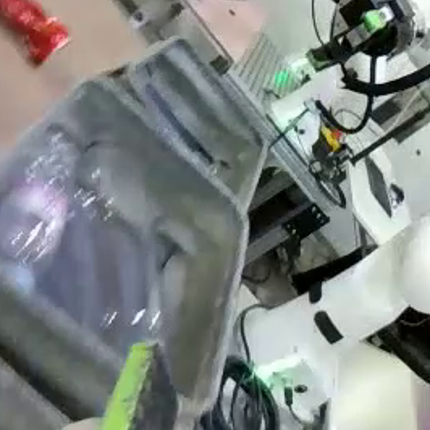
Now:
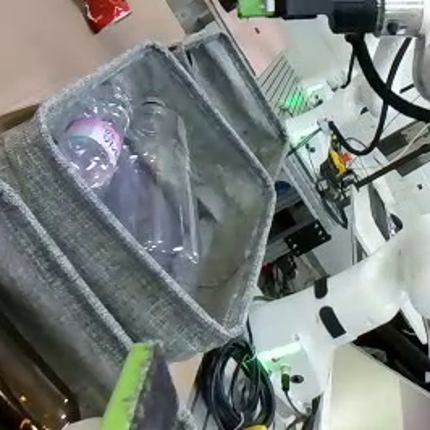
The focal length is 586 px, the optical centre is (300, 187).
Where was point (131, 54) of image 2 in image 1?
[67, 99]
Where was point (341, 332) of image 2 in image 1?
[339, 337]
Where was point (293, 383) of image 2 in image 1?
[297, 394]
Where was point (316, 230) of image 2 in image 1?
[314, 213]
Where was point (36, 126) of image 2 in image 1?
out of view
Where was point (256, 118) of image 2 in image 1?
[229, 125]
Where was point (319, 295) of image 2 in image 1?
[314, 299]
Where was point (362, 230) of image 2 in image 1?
[362, 209]
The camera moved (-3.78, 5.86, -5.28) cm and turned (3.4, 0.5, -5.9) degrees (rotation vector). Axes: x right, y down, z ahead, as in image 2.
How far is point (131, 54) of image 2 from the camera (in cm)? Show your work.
In image 1: (67, 99)
Lens distortion: too large to triangulate
Estimated depth ≈ 53.6 cm
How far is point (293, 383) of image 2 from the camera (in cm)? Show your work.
In image 1: (297, 394)
Lens distortion: too large to triangulate
Estimated depth ≈ 95.4 cm
